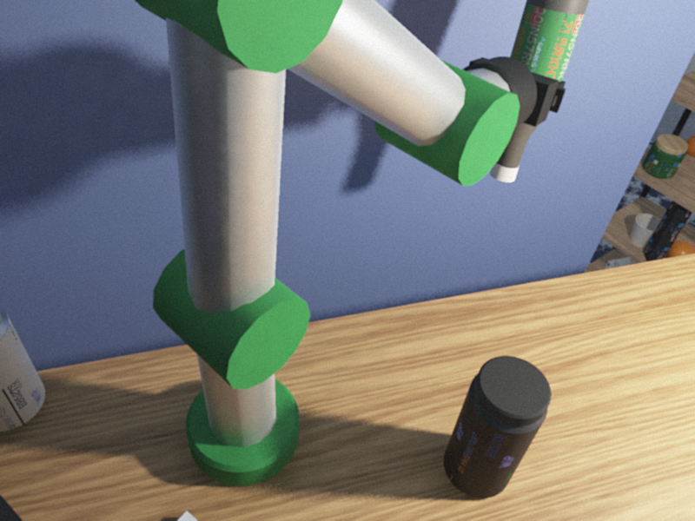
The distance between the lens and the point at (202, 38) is 11.5 in.
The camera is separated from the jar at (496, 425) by 19.0 in.
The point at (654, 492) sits 23.1 in from the camera.
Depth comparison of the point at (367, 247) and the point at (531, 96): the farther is the point at (367, 247).
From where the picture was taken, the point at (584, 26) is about 32.2 in away.
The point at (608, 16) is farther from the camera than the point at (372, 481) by 9.5 in.
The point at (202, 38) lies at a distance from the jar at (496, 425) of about 14.1 in.
